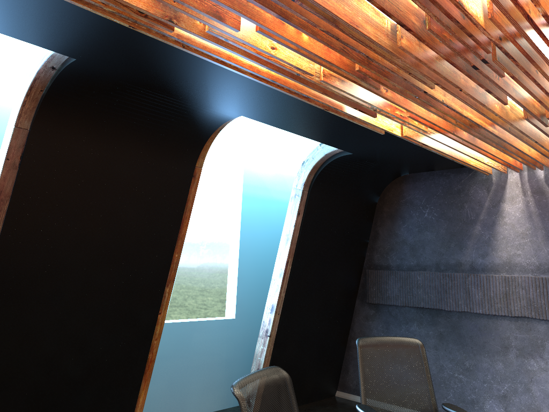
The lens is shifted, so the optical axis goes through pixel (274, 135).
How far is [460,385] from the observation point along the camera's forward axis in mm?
5564

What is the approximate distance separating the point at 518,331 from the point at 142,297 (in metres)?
4.12

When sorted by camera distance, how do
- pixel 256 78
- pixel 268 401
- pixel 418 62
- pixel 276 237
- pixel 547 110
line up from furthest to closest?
pixel 276 237 > pixel 547 110 > pixel 256 78 > pixel 418 62 > pixel 268 401

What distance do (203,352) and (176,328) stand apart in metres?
0.53

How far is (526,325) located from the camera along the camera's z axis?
524 centimetres

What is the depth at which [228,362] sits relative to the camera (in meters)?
6.00

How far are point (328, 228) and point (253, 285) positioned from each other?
1358 millimetres

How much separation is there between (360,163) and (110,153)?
3.18 metres

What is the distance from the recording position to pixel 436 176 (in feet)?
20.9

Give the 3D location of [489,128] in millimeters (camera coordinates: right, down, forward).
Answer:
(1850, -60, 4050)

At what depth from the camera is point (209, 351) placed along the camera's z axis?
19.1 ft

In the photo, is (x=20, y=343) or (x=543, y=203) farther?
(x=543, y=203)

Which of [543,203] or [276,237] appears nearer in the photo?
[543,203]

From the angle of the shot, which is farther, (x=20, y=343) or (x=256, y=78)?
(x=20, y=343)

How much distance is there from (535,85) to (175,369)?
4775mm

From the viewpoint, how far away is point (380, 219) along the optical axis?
6.79 m

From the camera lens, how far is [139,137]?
4123 millimetres

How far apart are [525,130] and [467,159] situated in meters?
1.20

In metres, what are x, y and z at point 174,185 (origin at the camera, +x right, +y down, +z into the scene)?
(-0.95, 0.48, 4.46)

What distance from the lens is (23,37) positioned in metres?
2.93

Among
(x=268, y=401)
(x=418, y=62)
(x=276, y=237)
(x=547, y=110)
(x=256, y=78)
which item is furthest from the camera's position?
(x=276, y=237)

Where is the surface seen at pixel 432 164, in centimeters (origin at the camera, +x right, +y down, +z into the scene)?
(201, 37, 597)

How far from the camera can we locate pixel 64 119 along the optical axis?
12.0 ft
